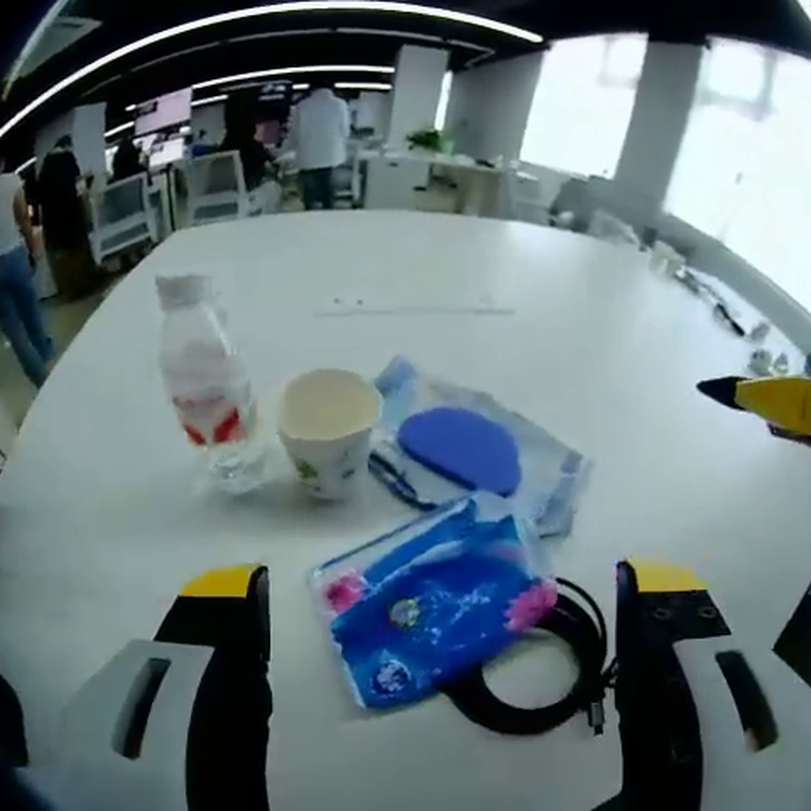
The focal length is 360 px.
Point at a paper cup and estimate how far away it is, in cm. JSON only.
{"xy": [330, 413], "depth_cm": 22.4}
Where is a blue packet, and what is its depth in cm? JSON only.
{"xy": [426, 600], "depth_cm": 19.3}
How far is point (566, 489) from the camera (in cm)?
27.9
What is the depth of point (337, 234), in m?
0.698
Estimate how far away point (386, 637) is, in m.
0.181
